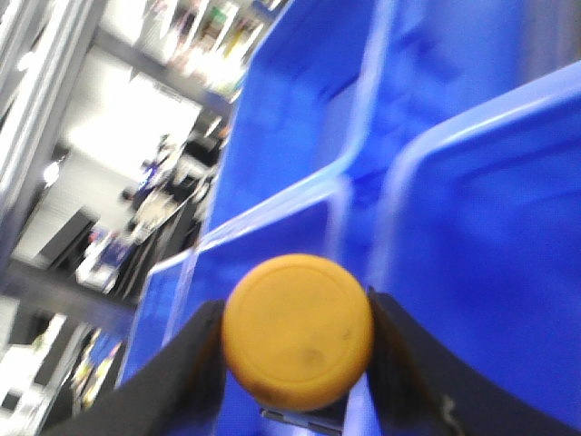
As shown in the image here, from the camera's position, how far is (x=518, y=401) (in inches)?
2.70

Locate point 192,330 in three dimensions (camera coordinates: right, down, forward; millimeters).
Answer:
(-22, 26, 96)

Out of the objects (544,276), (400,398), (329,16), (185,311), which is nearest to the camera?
(400,398)

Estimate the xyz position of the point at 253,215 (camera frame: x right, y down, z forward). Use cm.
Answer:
(-3.9, 0.7, 43.3)

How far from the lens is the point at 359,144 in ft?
0.966

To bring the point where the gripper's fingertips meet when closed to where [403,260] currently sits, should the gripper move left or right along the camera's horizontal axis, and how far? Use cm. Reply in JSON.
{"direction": "right", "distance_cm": 5.5}

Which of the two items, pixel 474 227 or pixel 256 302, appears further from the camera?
pixel 474 227

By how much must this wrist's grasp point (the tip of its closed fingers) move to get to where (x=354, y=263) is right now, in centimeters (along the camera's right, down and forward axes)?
(3.7, 0.3, 16.2)

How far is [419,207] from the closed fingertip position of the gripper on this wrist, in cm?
13.7

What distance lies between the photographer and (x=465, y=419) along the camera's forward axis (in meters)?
0.064

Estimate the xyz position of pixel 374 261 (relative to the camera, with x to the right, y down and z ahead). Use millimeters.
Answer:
(41, 27, 226)

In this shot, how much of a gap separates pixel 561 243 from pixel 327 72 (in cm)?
50.7

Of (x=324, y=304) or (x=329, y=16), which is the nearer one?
(x=324, y=304)

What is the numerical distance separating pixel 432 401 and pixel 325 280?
37 millimetres

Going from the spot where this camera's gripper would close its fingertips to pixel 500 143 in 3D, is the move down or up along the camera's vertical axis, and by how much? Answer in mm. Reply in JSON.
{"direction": "up", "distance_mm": 60}

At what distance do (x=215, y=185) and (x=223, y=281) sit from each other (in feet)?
0.504

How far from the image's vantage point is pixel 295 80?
74.8 centimetres

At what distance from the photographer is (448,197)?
0.238 m

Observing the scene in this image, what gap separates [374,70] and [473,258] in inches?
5.68

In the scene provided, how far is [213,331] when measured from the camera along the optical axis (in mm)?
94

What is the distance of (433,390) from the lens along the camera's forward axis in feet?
0.236

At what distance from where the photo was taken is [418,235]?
0.762 ft

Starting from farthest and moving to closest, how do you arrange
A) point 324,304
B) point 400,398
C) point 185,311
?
point 185,311, point 324,304, point 400,398

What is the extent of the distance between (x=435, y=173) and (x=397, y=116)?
10.1 cm

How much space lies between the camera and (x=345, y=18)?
22.64 inches

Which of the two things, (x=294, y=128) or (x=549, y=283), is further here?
(x=294, y=128)
